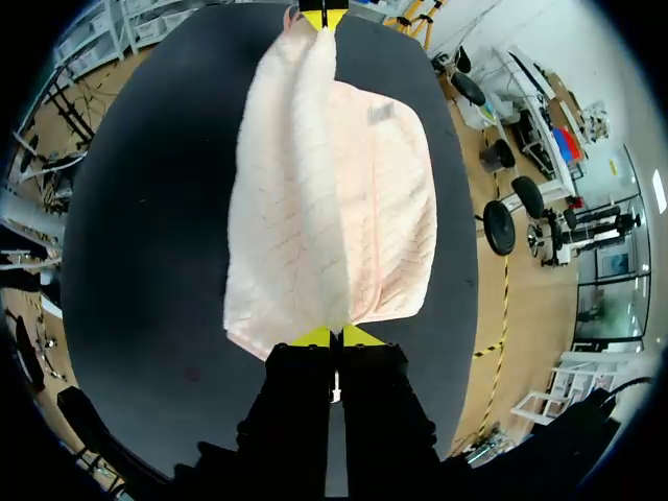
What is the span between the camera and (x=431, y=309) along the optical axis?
0.274 meters

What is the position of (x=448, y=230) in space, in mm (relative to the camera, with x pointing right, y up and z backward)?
(164, 29, -303)

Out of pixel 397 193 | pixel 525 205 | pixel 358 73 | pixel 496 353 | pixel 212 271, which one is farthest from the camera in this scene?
pixel 496 353

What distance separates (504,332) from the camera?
4.124 feet

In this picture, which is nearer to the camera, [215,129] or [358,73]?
[215,129]

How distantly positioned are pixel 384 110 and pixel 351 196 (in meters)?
0.160

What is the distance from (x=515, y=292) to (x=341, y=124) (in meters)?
1.881

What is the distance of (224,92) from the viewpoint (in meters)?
0.238

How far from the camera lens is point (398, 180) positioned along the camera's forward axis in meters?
0.261

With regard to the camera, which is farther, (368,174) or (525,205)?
(525,205)

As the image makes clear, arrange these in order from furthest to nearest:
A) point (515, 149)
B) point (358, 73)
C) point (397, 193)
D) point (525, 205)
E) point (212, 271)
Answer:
point (515, 149)
point (525, 205)
point (358, 73)
point (397, 193)
point (212, 271)

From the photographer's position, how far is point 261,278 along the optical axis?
0.186 metres

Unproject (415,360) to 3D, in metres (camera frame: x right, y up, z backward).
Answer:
(0.103, -0.150, -0.257)

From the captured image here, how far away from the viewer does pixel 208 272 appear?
20.6cm

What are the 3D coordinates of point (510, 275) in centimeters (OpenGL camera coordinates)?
(136.7, -20.5, -135.3)

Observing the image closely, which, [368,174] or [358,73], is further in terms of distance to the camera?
[358,73]

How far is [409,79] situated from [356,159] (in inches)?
11.62

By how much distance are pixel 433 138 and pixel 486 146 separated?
1.787 metres

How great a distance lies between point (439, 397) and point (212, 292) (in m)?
0.351

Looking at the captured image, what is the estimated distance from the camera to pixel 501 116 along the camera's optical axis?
4.895 feet

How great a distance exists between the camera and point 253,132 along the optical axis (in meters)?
0.195

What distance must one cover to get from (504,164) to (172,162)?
1.910 metres

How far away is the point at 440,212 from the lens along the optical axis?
30.3 cm
